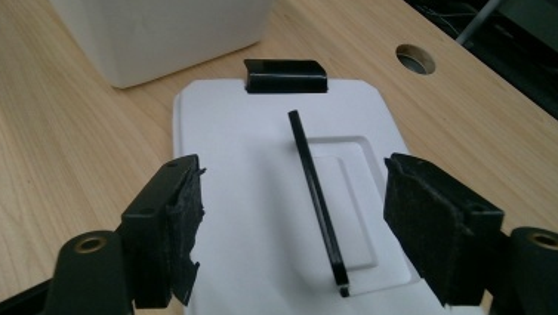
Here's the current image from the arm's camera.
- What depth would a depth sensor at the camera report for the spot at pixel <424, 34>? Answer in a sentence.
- Seen from the camera, the spot at pixel <424, 34> lies at a depth of 40.3 centimeters.
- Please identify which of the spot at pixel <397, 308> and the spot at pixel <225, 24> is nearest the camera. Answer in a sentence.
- Of the spot at pixel <397, 308> and the spot at pixel <225, 24>, the camera is closer to the spot at pixel <397, 308>.
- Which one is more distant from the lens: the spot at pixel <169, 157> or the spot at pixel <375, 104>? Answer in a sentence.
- Of the spot at pixel <169, 157> and the spot at pixel <375, 104>, the more distant from the viewpoint is the spot at pixel <375, 104>.
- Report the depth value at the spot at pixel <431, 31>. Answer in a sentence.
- The spot at pixel <431, 31> lies at roughly 41.0 centimeters from the camera.
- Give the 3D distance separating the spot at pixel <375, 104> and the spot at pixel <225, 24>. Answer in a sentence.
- The real-world distance between the spot at pixel <375, 104> and the spot at pixel <225, 24> is approximately 14.2 centimeters.
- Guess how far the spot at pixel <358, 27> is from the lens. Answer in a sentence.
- The range from the camera to the spot at pixel <358, 27> is 37.8 centimeters.
